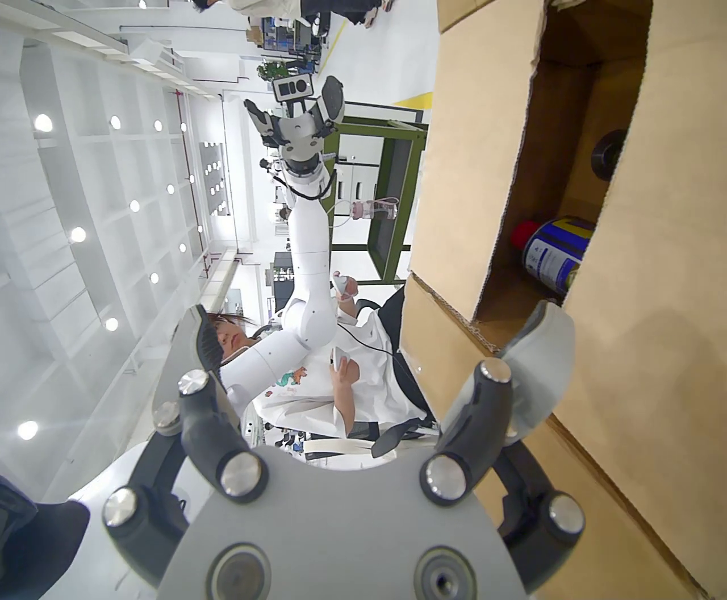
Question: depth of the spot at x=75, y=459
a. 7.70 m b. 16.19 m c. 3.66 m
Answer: c.

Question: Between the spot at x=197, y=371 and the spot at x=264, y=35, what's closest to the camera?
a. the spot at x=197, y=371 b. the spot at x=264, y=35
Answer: a.

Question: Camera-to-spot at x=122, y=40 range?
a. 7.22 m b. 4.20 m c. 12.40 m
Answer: b.

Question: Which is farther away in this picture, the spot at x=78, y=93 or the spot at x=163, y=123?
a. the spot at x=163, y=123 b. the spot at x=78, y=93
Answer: a.

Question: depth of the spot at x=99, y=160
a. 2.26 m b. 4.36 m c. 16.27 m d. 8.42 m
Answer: b.

